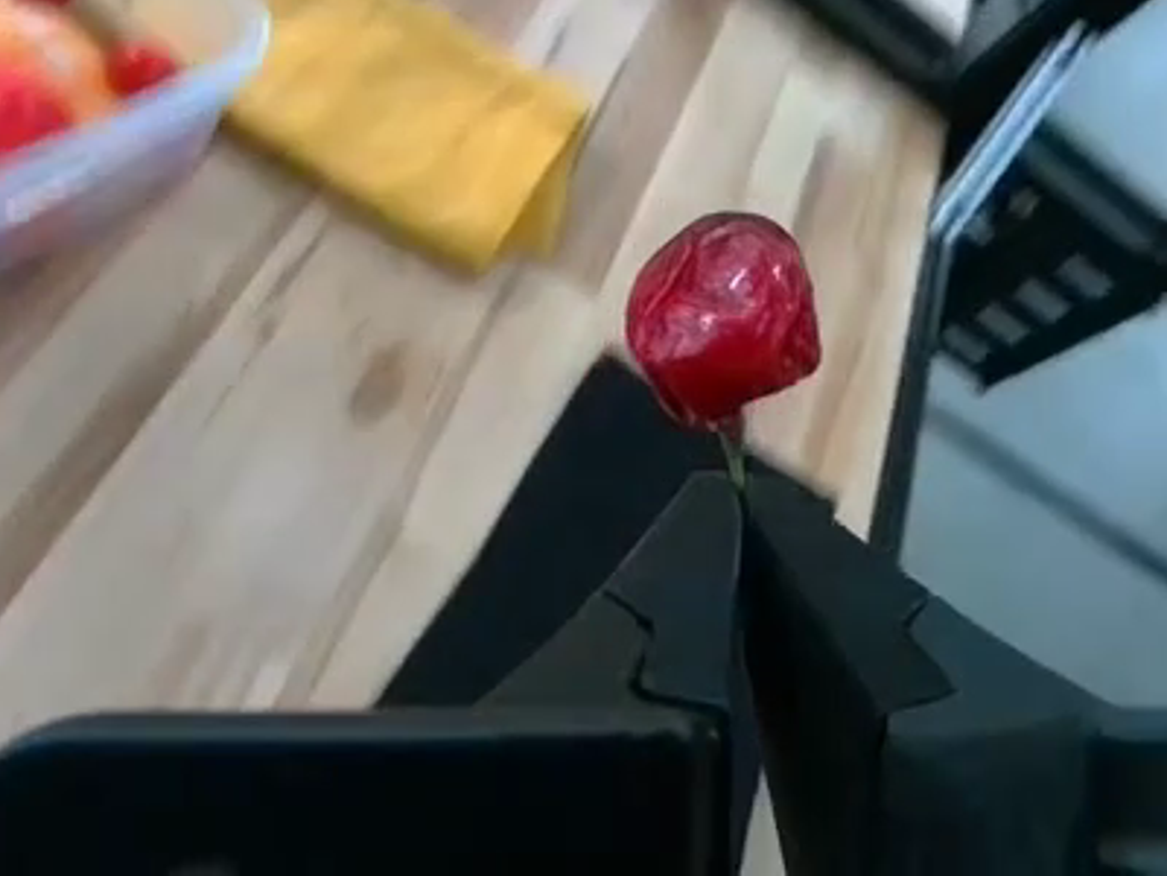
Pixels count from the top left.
the red fruit at pixel (x=722, y=302) measured width: 21 mm
the red fruit at pixel (x=722, y=302) z-depth: 101 mm
